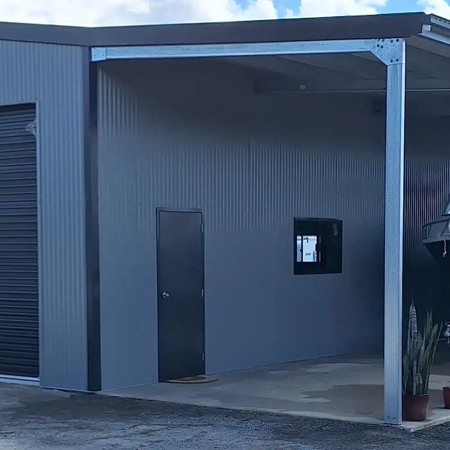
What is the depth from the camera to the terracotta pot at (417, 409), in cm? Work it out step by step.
Opposite edges: (416, 394), (415, 421)
Actual span across the line of sight ≈ 26.2 cm
Apparent span = sqrt((416 - 415)^2 + (421 - 394)^2) = 27 px
Focal length ≈ 920 px
Depth = focal length * actual span / apparent span = 920 * 26.2 / 27 = 892.7 cm
